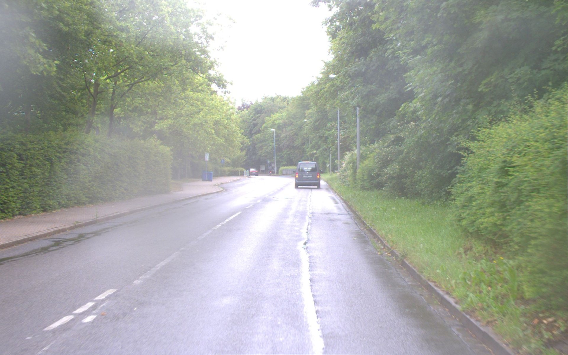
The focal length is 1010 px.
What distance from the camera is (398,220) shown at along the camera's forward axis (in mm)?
20792

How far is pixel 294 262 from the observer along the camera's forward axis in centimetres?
1508

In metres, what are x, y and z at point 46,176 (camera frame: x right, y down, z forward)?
(-6.77, 0.06, 29.12)

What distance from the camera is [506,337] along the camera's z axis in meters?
8.35

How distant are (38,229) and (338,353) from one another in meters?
15.7

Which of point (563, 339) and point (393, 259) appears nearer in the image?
point (563, 339)

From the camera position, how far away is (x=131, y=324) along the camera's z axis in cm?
949

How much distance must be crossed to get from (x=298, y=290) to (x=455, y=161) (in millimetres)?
13881

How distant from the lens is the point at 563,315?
8.58 m

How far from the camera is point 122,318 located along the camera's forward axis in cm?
983

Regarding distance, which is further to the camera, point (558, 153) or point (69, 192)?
point (69, 192)

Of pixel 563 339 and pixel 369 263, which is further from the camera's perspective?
pixel 369 263

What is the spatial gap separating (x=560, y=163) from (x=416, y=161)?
18082mm

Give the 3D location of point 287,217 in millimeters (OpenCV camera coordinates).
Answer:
(143, 1177, 27471)

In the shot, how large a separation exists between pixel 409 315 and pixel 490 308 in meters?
0.85

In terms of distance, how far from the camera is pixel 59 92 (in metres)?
31.8

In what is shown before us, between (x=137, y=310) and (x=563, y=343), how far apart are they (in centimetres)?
434

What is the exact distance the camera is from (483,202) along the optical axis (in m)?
15.2

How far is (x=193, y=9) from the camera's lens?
39.0 metres

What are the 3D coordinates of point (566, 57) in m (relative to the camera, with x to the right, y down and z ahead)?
(4.93, -2.01, 17.57)

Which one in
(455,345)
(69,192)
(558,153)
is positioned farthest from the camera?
(69,192)

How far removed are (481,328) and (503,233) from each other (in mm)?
4605

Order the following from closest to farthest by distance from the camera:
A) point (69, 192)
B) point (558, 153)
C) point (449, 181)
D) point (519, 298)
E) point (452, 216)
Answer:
point (519, 298), point (558, 153), point (452, 216), point (449, 181), point (69, 192)
